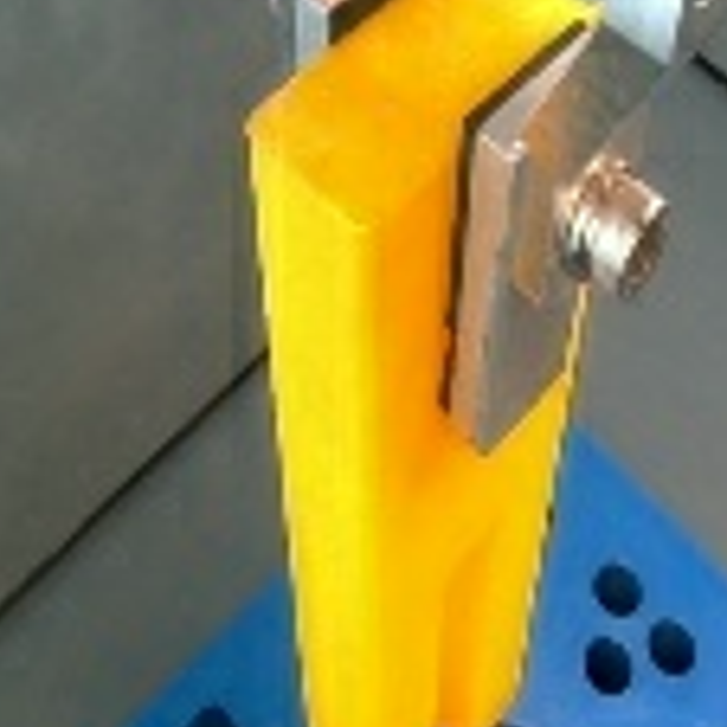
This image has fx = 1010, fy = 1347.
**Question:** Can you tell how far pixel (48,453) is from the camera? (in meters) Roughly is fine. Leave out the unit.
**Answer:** 0.43

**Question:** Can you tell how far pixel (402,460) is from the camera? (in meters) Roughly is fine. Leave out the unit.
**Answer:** 0.14

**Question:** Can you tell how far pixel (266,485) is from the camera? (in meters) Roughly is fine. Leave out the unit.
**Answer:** 0.46

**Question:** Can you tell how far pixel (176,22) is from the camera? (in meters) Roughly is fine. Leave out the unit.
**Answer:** 0.43

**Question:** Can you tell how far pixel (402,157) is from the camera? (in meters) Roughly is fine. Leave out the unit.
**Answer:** 0.12

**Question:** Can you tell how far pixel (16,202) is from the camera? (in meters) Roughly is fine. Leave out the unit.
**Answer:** 0.40

